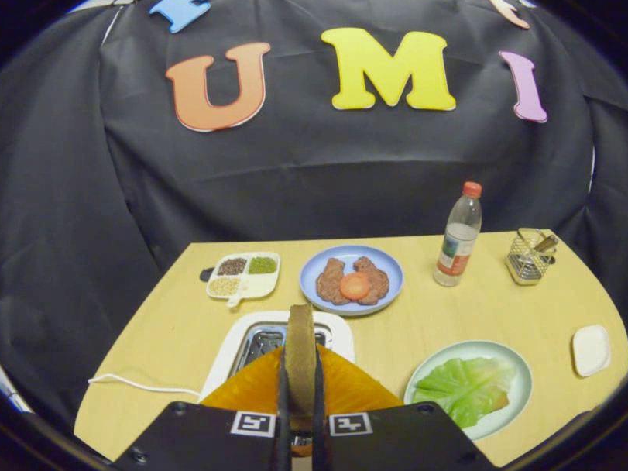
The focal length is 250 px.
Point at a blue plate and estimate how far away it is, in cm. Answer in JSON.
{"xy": [348, 254], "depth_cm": 57.0}
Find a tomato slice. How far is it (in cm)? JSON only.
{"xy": [355, 285], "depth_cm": 46.0}
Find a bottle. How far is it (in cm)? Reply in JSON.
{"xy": [465, 213], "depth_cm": 36.3}
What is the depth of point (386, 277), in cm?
48.1
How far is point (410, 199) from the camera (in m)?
0.688
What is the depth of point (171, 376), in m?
0.307
